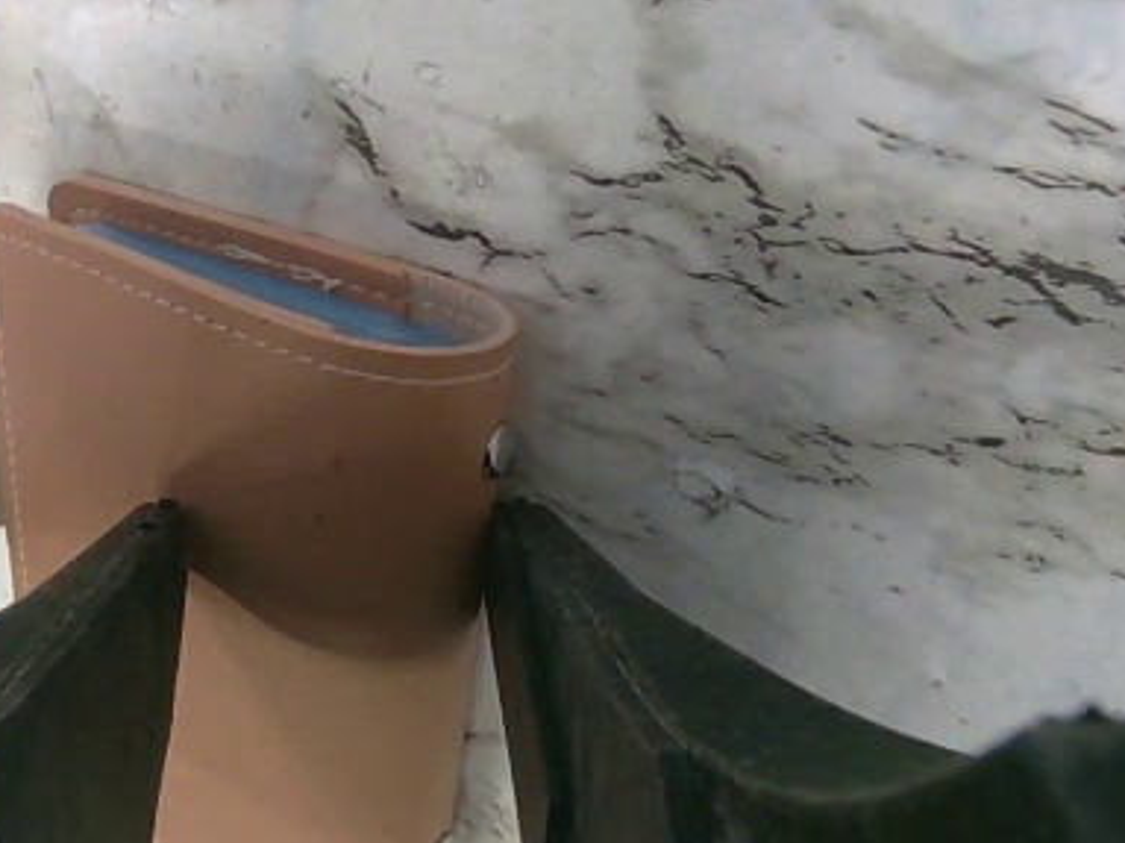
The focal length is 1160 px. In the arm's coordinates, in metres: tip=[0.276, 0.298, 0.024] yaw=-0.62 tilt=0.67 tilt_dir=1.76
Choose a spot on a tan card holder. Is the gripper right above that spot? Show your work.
Tan card holder: pixel (318, 453)
Where the gripper would land: (345, 532)
Offset right in the picture ~ 0.004 m
Offset up in the picture ~ 0.017 m
Picture right, in the arm's axes = (cos(yaw), sin(yaw)) = (cos(-0.62), sin(-0.62)) = (0.814, -0.581)
Picture up, in the arm's axes = (-sin(yaw), cos(yaw)) = (0.581, 0.814)
Move = offset right * picture right + offset up * picture up = 0.004 * (0.814, -0.581) + 0.017 * (0.581, 0.814) = (0.013, 0.012) m
Goal = tip + move = (0.276, 0.298) + (0.013, 0.012) = (0.289, 0.310) m
Length of the move = sqrt(0.013**2 + 0.012**2) = 0.018 m
Lined up (within 0.02 m)? 0.018 < 0.02, so yes
